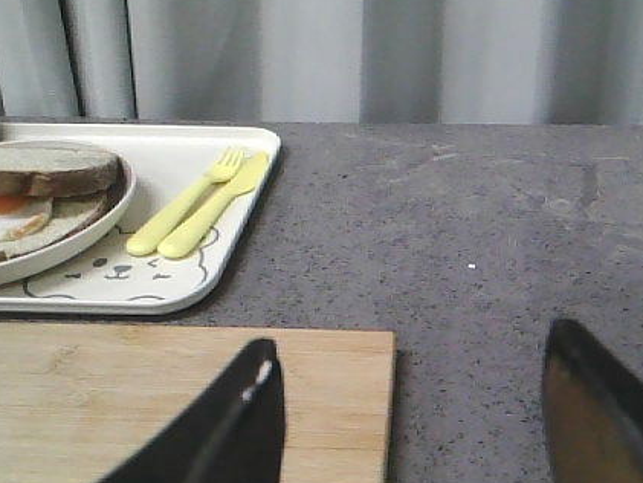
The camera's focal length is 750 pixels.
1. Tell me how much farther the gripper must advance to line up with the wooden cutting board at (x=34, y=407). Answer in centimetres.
Counting only the direction the gripper points, the wooden cutting board at (x=34, y=407) is ahead of the jaw tips by 20.2 cm.
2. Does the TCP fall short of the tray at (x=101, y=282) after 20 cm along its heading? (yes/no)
Yes.
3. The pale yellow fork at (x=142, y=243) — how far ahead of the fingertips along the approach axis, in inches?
The approach depth from the fingertips to the pale yellow fork at (x=142, y=243) is about 14.3 in.
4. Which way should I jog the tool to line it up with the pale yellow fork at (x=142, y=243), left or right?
Horizontally, the pale yellow fork at (x=142, y=243) is offset from the gripper to the left.
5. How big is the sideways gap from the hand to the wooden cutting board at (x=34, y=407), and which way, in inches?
The left-right offset of the wooden cutting board at (x=34, y=407) with respect to the end effector is 7.2 in to the left.
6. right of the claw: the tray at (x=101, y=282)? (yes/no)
No.
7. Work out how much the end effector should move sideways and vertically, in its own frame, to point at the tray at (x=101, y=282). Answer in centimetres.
To center the tray at (x=101, y=282) on the tool axis, the gripper moves 19.7 cm to the left and 15.8 cm down.
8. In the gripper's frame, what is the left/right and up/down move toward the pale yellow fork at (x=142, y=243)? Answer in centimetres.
The in-plane displacement from the gripper axis to the pale yellow fork at (x=142, y=243) amounts to 18.3 cm to the left and 14.9 cm down.
